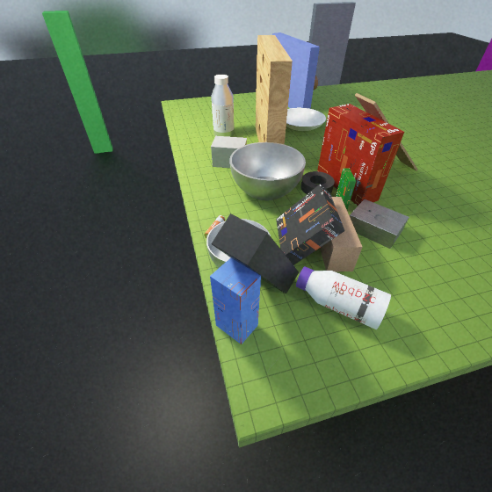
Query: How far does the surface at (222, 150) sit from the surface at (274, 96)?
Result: 14.7 centimetres
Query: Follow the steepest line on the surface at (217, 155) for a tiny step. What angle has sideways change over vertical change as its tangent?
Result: 0 degrees
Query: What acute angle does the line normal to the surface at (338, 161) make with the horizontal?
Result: 0 degrees
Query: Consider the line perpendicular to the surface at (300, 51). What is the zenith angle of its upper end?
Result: 90 degrees
